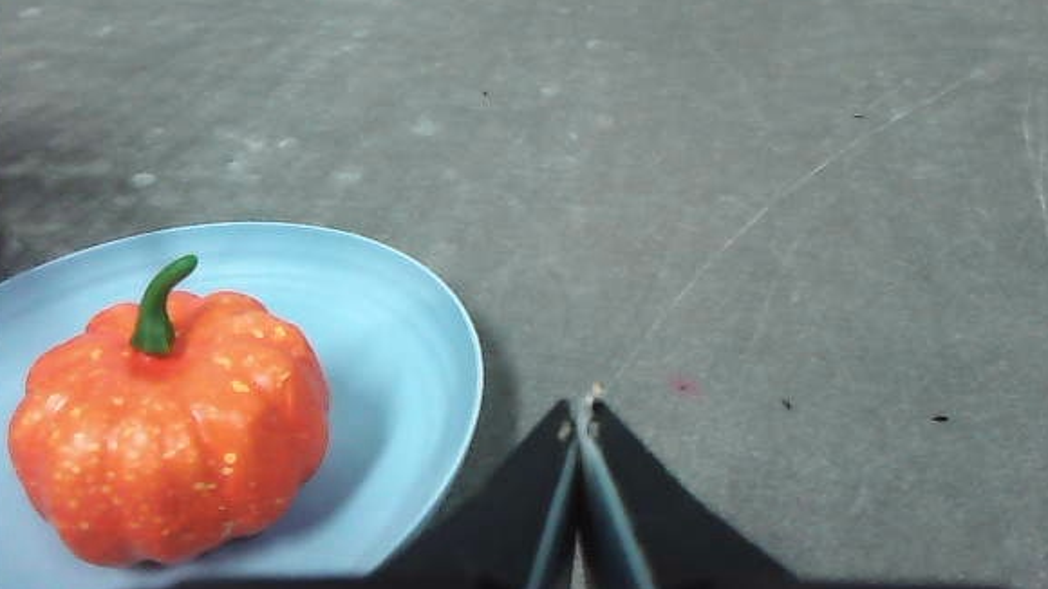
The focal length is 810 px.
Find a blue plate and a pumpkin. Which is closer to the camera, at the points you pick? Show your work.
Blue plate: at (414, 331), depth ≈ 31.0 cm
Pumpkin: at (168, 429), depth ≈ 21.1 cm
Comparison: 21.1 < 31.0
Closer: pumpkin
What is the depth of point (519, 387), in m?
0.301
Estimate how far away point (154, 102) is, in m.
0.490
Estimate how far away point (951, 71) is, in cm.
53.6
